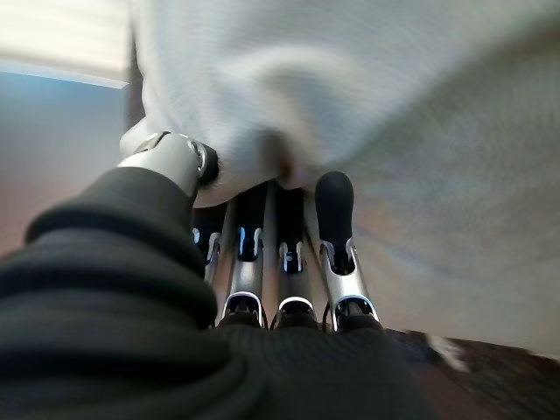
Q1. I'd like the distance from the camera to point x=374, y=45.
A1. 10.4 cm

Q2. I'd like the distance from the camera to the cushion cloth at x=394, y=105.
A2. 10.4 cm

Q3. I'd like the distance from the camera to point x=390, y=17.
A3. 10.0 cm

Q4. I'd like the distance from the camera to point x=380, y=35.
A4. 10.3 cm

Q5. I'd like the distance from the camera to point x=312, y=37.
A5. 10.6 cm

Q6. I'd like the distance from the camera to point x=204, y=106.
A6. 11.4 cm

